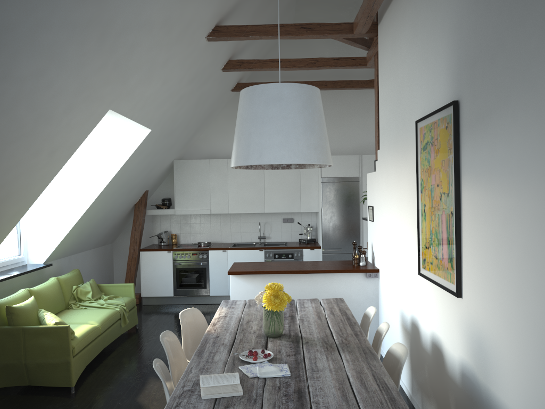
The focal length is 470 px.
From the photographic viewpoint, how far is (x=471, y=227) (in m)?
2.68

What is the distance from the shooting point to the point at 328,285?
5278 millimetres

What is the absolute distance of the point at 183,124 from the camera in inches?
271

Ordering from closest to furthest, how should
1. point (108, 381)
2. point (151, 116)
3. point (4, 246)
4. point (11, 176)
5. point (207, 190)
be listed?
point (11, 176) → point (108, 381) → point (151, 116) → point (207, 190) → point (4, 246)

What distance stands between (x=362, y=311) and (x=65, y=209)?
380cm

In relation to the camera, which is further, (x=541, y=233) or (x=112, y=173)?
(x=112, y=173)

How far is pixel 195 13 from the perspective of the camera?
4514 millimetres

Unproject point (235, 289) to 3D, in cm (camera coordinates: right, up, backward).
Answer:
(-42, -96, -530)

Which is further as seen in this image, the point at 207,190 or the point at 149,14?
the point at 207,190

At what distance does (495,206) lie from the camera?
237cm

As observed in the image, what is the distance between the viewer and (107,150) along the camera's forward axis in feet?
19.2

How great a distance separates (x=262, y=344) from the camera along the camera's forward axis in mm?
3113

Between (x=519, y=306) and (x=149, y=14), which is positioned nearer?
(x=519, y=306)

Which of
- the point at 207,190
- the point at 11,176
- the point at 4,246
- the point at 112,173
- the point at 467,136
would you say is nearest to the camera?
the point at 467,136

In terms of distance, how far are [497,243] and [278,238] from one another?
19.9 ft

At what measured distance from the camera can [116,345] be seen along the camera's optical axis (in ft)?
18.5

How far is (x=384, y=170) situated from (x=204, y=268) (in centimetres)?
378

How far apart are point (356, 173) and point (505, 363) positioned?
5.37 metres

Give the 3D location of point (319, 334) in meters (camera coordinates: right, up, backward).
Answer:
(0.33, -0.91, -3.30)

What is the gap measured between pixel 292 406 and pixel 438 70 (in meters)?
2.32

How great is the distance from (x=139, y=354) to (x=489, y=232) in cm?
414

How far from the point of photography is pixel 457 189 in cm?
282

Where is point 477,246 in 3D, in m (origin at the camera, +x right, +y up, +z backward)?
(1.13, -0.23, -2.60)
